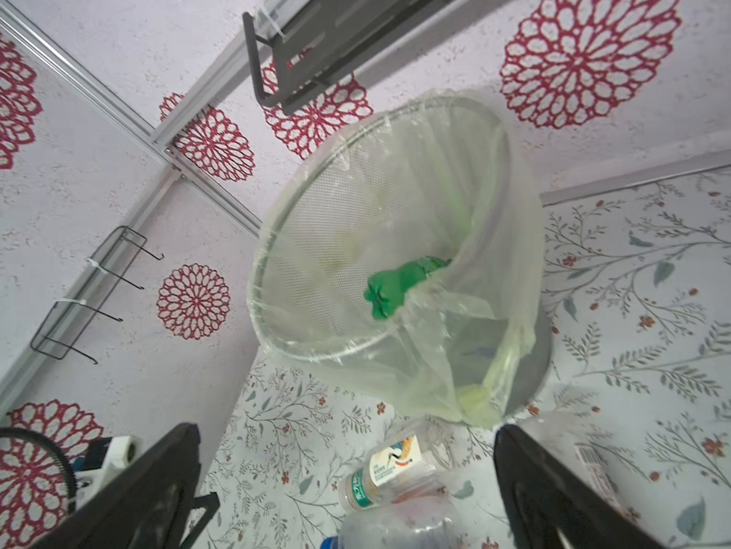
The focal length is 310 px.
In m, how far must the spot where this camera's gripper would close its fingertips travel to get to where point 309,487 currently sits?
0.48

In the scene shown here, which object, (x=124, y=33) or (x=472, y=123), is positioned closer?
(x=472, y=123)

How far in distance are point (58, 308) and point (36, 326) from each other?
0.04 m

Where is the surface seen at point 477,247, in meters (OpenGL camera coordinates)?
(0.064, 0.014, -0.179)

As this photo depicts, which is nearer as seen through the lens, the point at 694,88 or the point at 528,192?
the point at 528,192

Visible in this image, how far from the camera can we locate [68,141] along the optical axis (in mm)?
552

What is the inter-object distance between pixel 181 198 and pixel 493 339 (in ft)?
2.47

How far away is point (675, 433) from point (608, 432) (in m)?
0.05

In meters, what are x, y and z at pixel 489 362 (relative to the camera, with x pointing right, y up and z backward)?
(0.102, -0.068, -0.261)

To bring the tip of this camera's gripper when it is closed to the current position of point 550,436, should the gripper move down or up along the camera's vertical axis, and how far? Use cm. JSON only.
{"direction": "down", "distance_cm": 11.4}

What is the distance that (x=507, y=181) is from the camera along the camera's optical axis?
0.20 metres

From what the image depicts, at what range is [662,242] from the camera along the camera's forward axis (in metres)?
0.38

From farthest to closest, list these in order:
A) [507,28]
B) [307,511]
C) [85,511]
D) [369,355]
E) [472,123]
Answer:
1. [307,511]
2. [507,28]
3. [472,123]
4. [369,355]
5. [85,511]

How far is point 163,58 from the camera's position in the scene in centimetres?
50.0

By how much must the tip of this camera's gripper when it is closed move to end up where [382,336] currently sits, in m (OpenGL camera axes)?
(0.016, 0.015, -0.081)

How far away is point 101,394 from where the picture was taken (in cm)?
56.6

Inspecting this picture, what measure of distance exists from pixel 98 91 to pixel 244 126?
0.30 metres

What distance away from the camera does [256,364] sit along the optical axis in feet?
2.38

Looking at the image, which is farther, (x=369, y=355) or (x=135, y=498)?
(x=369, y=355)

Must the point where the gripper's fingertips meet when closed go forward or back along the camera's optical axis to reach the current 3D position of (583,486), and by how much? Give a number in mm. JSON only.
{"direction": "back", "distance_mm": 24}

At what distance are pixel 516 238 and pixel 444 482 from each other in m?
0.31

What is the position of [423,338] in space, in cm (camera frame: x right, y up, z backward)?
(3.1, -3.3, -17.1)

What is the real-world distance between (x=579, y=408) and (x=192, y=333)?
73.5 cm

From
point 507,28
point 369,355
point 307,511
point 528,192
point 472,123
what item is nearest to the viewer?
point 369,355

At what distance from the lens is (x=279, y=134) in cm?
58.1

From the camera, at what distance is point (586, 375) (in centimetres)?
36.0

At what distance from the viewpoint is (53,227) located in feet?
1.73
